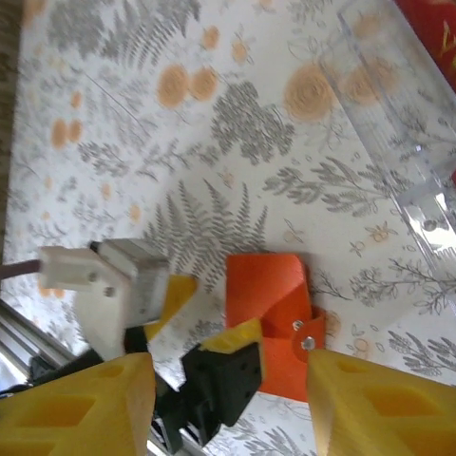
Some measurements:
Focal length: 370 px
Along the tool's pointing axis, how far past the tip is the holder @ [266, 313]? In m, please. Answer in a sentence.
In the pointing direction, the distance still to close between the jaws and the holder @ [266, 313] is 0.149 metres.
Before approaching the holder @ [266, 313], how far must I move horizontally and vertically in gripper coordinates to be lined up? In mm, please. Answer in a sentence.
The sideways and vertical offset from the gripper's axis to the holder @ [266, 313] is 29 millimetres right and 100 millimetres down.
